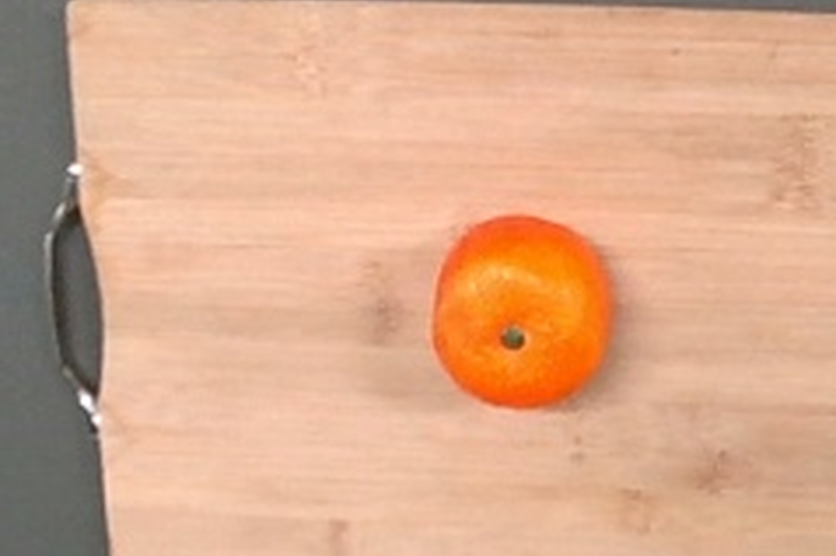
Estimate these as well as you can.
Is it a mistake to try to cover the wooden board at pixel (288, 155) with a cloth cut exactly to the outline of the orange at pixel (519, 302)? -> Yes.
Shooting from very close at one fixed distance, which of the wooden board at pixel (288, 155) or the orange at pixel (519, 302) would need fewer photos stitched together to cover all of it? -> The orange.
